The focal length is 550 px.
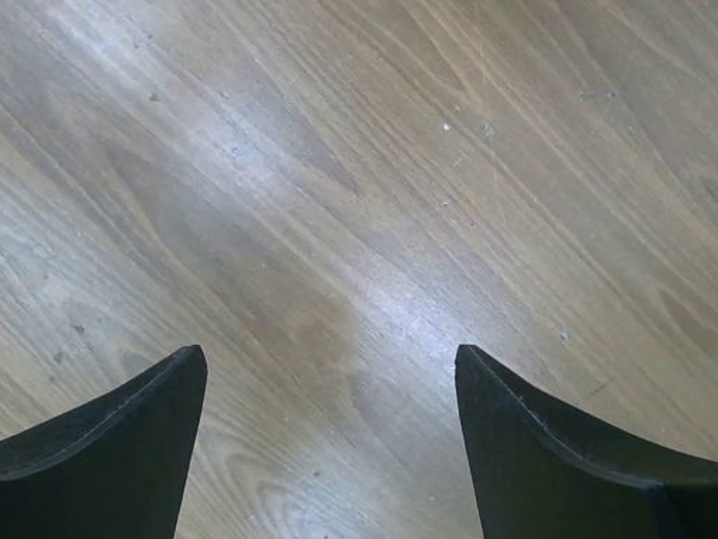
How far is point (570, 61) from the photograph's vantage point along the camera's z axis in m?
0.283

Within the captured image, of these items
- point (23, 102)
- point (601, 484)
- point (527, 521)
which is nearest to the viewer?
point (601, 484)

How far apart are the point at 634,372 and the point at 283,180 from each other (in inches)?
8.01

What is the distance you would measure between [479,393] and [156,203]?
0.194 meters

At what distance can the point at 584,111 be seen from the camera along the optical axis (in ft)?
0.930

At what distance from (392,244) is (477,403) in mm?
155

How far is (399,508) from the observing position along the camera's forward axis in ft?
0.891

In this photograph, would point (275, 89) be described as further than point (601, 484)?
Yes

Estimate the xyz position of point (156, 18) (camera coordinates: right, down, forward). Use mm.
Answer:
(-96, -119, 262)

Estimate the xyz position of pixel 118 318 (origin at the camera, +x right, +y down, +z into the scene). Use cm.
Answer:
(-11.4, 2.3, 25.9)

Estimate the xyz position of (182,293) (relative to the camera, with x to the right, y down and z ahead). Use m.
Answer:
(-0.084, 0.011, 0.262)

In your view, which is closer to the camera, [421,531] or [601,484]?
[601,484]

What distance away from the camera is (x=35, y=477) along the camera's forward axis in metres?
0.069

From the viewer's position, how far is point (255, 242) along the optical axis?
26.6cm

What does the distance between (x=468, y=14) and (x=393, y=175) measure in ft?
0.291

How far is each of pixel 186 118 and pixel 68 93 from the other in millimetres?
56

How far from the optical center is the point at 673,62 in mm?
289

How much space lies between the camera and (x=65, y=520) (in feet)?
0.247

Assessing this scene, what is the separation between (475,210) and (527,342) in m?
0.072

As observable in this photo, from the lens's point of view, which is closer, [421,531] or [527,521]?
[527,521]

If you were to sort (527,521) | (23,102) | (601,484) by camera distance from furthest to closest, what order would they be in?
1. (23,102)
2. (527,521)
3. (601,484)

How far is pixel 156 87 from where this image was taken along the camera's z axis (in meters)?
0.261

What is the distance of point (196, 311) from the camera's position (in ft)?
0.861
